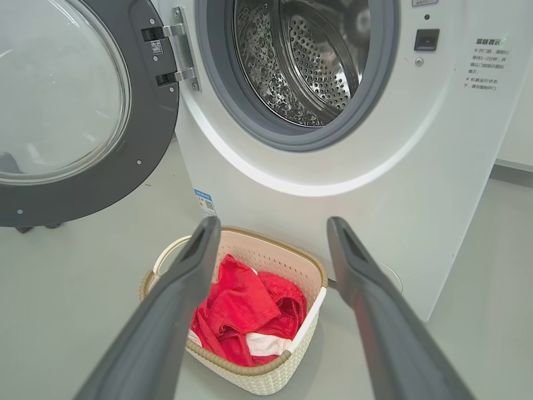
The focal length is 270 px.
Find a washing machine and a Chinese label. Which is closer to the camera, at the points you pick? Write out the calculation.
Washing machine: at (370, 149), depth ≈ 38.9 cm
Chinese label: at (488, 59), depth ≈ 25.2 cm
Compare the depths: 25.2 < 38.9
Closer: Chinese label
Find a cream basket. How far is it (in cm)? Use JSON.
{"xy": [269, 254], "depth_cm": 54.0}
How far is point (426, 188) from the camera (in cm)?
35.5
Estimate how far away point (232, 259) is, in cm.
57.8
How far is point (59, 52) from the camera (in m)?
0.371
